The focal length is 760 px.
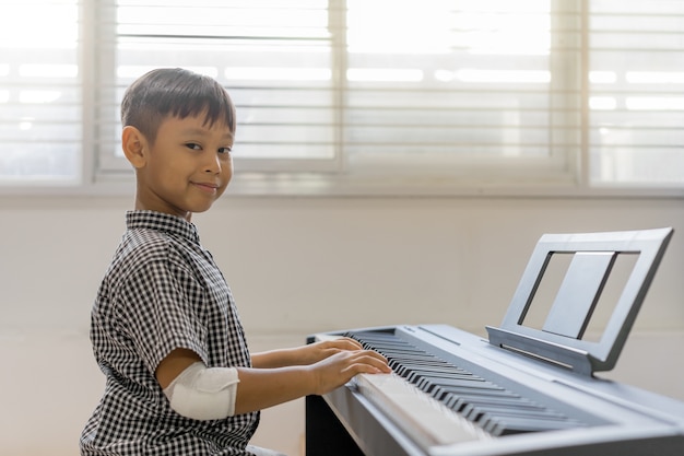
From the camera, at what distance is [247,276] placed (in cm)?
231

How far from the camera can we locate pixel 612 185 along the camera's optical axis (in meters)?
2.39

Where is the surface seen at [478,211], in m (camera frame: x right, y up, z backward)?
(0.42, 0.05, -2.36)

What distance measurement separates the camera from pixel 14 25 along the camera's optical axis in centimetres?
231

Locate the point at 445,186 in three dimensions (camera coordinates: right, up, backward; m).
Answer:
(0.32, 0.13, -2.34)

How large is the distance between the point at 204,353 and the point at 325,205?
122 cm

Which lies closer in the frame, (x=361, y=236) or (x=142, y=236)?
(x=142, y=236)

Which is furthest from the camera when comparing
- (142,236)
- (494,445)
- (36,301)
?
(36,301)

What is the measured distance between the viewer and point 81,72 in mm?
2309

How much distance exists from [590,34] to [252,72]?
42.1 inches

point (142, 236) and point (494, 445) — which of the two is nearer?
point (494, 445)

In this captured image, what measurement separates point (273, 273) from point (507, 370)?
1.20m

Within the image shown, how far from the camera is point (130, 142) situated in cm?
129

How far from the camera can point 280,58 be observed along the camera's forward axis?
7.73 ft

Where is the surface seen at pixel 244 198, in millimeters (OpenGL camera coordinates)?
(-296, 89, -2307)

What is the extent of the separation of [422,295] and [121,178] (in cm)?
98

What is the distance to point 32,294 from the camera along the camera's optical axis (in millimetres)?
2268

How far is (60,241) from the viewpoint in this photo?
7.47 ft

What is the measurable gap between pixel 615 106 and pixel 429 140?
60 cm

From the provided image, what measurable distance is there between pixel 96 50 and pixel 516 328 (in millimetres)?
1573

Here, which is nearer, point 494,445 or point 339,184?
point 494,445

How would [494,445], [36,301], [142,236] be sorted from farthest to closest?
[36,301], [142,236], [494,445]

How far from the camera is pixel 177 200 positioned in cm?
130
